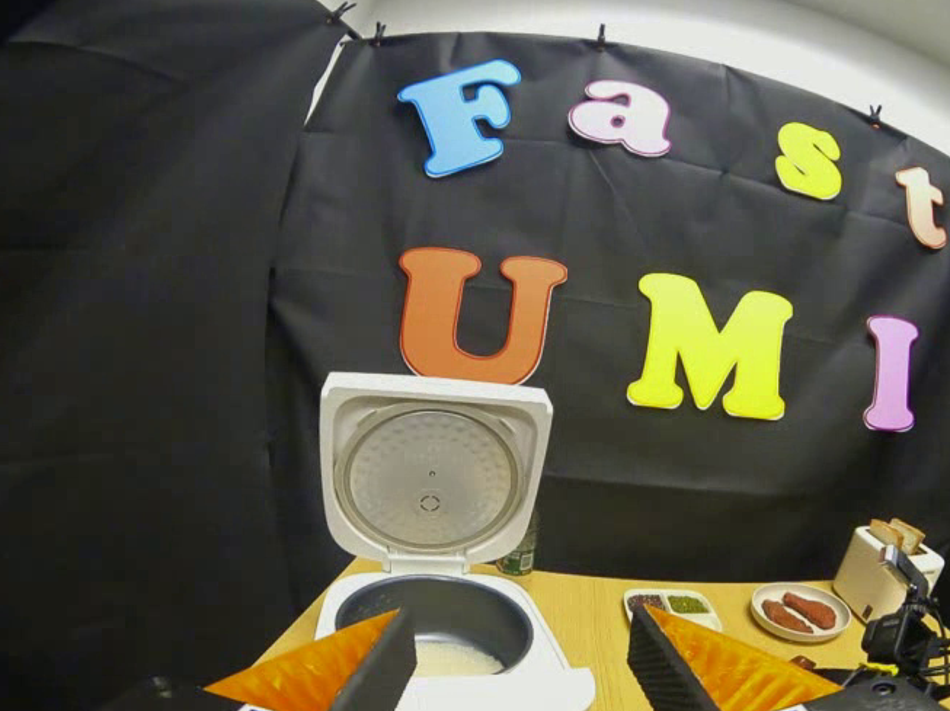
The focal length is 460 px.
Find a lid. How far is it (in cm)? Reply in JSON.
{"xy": [431, 441], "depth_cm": 43.3}
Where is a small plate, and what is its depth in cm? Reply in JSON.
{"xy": [773, 591], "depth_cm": 70.6}
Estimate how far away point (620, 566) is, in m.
0.86
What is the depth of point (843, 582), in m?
0.69
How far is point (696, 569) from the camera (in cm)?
87.0
